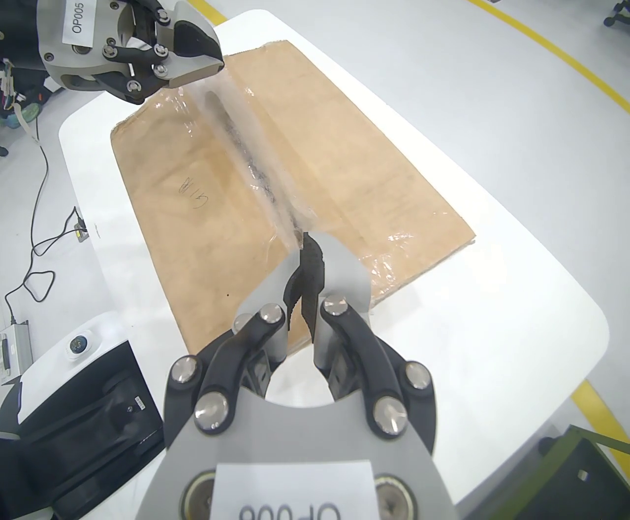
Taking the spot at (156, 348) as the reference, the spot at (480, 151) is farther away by 0.749 metres.
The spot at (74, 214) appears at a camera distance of 1.139 metres.
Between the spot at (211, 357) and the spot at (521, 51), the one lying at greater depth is the spot at (521, 51).
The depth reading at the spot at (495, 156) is 1.078 metres.
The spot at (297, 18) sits 1.487 metres from the camera.
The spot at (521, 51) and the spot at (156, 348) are 2.199 metres apart.
